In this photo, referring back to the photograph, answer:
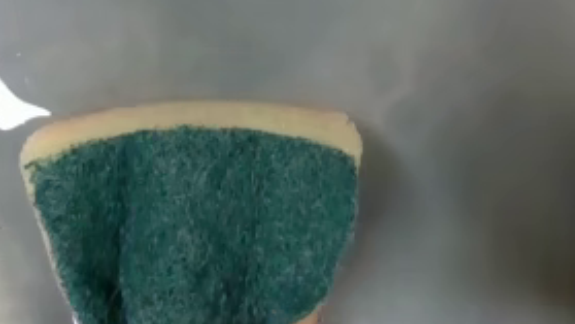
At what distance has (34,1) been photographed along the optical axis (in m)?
0.121

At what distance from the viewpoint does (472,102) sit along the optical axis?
0.419ft

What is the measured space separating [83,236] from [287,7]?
0.055 meters

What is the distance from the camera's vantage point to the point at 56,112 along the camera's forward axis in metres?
0.123

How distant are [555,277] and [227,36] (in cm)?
7.8

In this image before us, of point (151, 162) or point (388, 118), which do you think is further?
point (388, 118)

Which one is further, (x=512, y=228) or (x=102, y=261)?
(x=512, y=228)

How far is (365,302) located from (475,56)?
5.1 cm

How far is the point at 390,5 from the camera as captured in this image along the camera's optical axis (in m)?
0.125

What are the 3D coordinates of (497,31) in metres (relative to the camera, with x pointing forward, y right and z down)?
(0.127, 0.040, -0.025)

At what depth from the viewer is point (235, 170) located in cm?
10.6

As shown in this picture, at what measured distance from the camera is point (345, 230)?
11.1 centimetres

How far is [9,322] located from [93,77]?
49mm

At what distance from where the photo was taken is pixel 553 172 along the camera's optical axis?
130 mm

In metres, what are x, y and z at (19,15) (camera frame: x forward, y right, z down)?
(0.121, -0.049, -0.027)

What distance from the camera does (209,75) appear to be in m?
0.124

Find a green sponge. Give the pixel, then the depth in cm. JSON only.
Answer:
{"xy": [207, 273], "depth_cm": 10.6}
